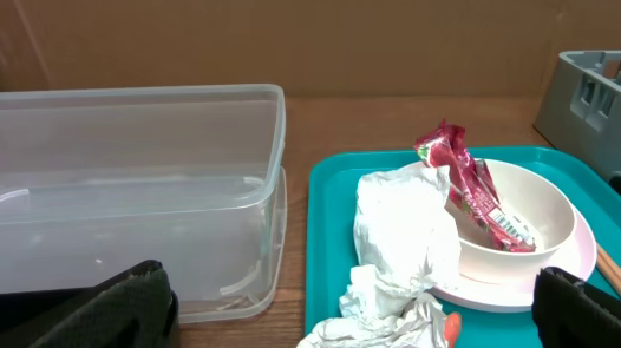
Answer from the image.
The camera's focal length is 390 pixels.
does the gripper need to shift left to line up with the white tissue at [390, 326]
Answer yes or no.
Answer: No
Operator check: the teal tray at [499, 334] left or right of TCP?
Answer: For the teal tray at [499, 334], it's right.
In image space from the wrist cam, does the gripper go up or down toward the white tissue at [390, 326]?
Answer: Down, toward the white tissue at [390, 326].
how far forward must the claw go to be level with the white tissue at [390, 326]
A rough figure will do.
Answer: 9 cm along the approach axis.
